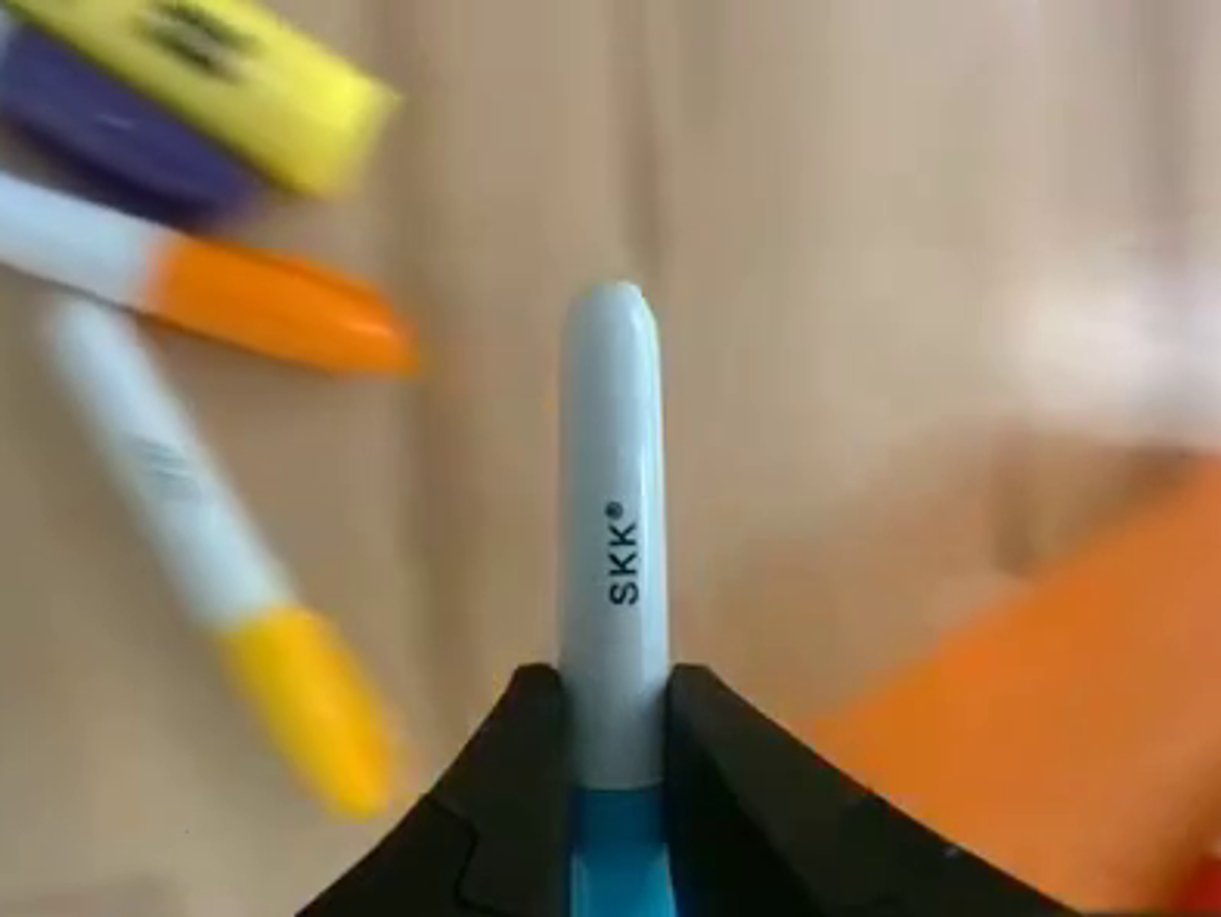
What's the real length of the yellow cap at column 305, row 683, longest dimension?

Maybe 3.7 cm.

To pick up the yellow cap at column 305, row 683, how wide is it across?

Something like 1.6 cm.

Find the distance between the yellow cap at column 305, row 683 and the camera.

Roughly 15.8 cm from the viewpoint.

